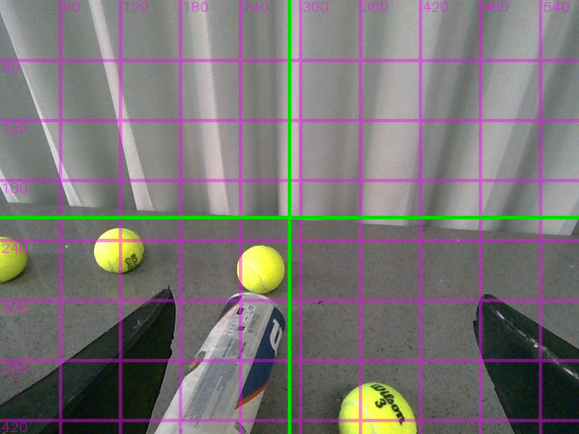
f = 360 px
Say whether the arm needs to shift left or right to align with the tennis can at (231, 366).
left
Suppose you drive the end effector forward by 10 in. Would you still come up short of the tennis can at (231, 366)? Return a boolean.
false
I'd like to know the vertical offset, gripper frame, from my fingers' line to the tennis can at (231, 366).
8 in down
